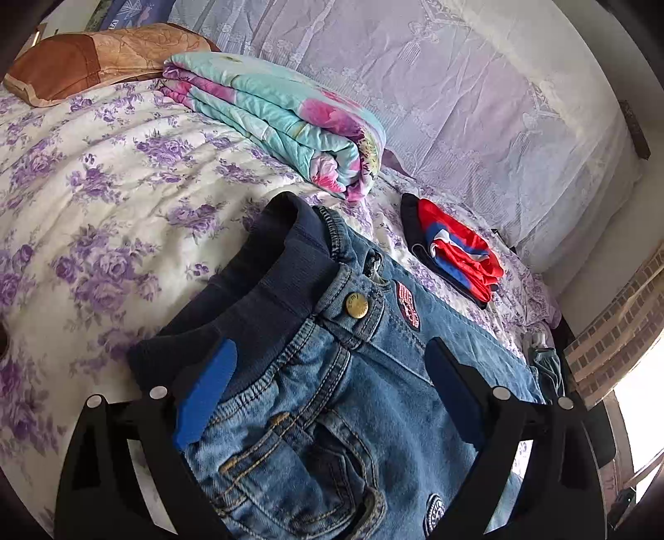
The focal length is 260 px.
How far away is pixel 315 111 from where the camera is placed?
0.318 meters

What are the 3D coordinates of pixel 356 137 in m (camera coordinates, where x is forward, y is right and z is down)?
(0.331, 0.038, -0.195)

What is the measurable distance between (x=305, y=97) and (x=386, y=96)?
16.63 inches

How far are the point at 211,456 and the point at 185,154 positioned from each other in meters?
0.273

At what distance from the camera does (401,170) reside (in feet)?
2.387

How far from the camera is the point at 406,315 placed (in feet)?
0.815

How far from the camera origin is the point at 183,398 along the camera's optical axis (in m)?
0.063

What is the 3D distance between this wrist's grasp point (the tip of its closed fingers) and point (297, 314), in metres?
0.030

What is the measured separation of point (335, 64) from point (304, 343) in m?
0.753

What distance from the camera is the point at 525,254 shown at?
0.749 m

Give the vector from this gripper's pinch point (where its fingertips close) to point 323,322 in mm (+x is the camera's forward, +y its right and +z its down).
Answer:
(30, -4, -3)

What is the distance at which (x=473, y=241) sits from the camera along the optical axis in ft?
1.733

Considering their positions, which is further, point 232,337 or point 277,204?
point 277,204

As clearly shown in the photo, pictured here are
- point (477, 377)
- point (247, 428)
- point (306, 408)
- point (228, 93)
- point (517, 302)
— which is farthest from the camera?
point (517, 302)

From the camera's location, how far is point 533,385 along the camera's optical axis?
40.7 centimetres

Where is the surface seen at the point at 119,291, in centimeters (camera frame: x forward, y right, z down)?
(10.7, -11.8, 1.1)

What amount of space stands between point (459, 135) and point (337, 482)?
83.3 cm

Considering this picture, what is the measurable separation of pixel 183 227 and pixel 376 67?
2.302 feet

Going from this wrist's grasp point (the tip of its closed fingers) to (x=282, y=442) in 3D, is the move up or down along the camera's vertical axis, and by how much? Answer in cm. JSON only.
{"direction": "down", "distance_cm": 4.4}

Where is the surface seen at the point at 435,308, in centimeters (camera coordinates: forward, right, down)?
(31.9, 14.1, 4.7)

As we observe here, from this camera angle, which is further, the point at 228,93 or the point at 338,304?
the point at 228,93

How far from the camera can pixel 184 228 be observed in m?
0.167

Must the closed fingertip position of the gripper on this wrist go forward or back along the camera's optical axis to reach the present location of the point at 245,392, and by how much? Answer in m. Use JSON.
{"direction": "back", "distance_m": 0.026}

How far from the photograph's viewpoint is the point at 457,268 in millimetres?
452

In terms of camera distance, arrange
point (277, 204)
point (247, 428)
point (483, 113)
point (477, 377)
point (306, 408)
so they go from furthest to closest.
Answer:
point (483, 113) > point (277, 204) > point (306, 408) > point (247, 428) > point (477, 377)

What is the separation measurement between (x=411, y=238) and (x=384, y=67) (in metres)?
0.515

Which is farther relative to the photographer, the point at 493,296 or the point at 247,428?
the point at 493,296
